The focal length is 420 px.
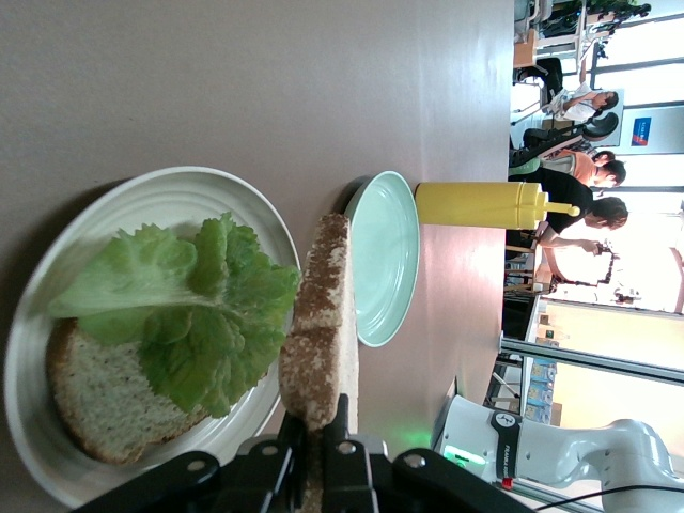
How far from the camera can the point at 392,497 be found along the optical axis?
0.107 metres

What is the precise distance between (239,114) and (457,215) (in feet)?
1.285

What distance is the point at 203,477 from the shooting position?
106 mm

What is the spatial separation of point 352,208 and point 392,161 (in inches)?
6.28

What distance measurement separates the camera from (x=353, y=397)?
17.8 centimetres

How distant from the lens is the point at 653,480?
705mm

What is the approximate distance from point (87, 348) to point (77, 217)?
2.54 inches

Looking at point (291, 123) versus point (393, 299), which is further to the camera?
point (393, 299)

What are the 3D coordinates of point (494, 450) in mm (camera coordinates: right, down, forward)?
(294, 374, 811)

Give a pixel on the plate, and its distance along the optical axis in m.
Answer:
(64,236), 0.187 m

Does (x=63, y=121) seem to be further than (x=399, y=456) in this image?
Yes

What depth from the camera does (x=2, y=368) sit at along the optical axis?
0.184m

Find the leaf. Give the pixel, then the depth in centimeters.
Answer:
(204, 310), 21.7 centimeters

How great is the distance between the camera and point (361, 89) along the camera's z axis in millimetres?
455

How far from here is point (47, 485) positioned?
18.5 cm

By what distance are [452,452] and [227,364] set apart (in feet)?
2.480

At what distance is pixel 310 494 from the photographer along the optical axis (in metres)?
0.129

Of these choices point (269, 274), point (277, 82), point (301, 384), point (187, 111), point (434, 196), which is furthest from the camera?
point (434, 196)

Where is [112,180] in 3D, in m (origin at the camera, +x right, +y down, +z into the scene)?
(-0.126, -0.044, 0.222)
